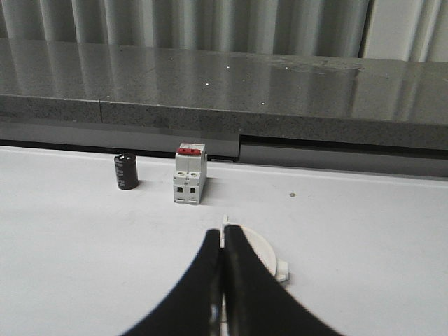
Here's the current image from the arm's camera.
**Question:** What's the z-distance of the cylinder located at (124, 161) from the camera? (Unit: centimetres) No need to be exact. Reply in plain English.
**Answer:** Looking through the camera, the cylinder located at (124, 161) is about 49 cm away.

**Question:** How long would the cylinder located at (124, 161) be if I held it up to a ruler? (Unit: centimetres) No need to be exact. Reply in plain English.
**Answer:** Taking its longest dimension, the cylinder located at (124, 161) measures about 5 cm.

